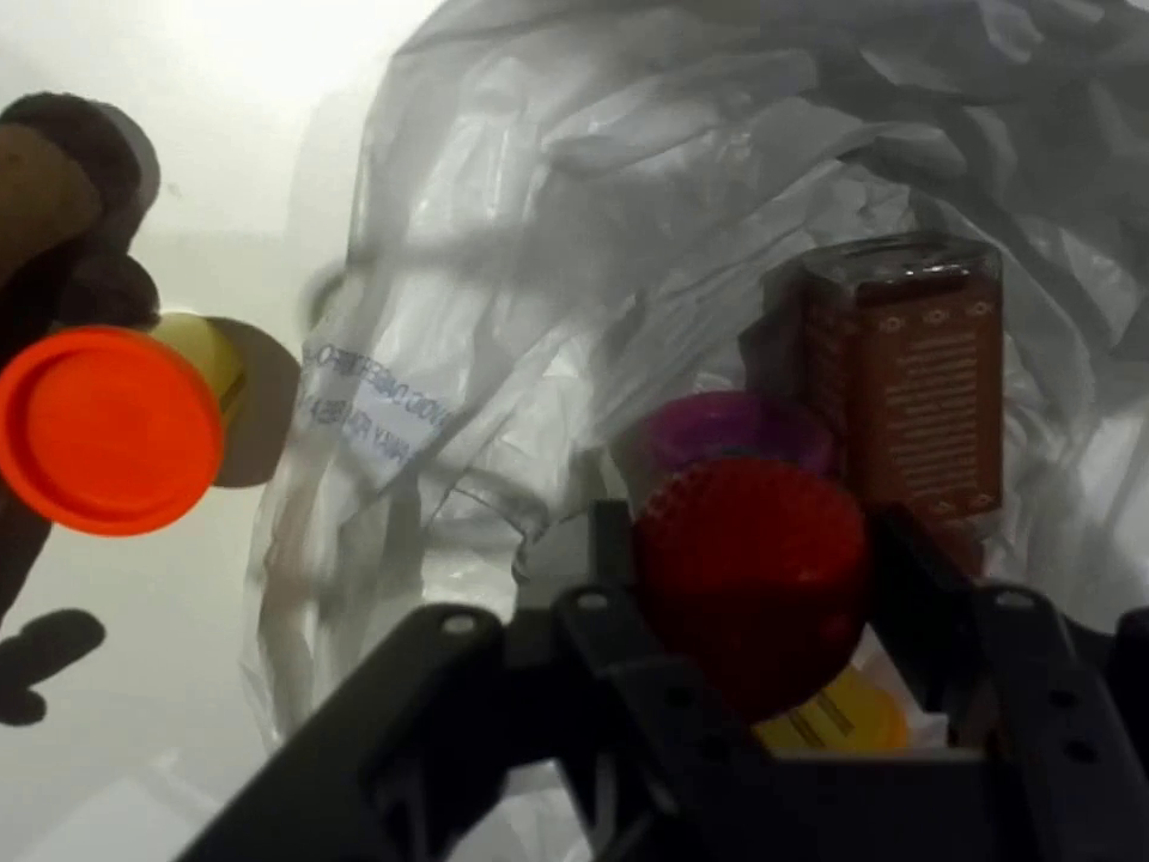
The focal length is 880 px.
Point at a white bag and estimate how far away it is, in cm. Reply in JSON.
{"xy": [672, 205], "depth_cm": 23.7}
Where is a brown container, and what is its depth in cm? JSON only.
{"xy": [910, 394], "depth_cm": 23.3}
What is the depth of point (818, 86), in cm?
21.8
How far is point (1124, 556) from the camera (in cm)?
29.1
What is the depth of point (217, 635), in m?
0.295
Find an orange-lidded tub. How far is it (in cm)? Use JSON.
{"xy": [109, 432], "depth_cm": 21.0}
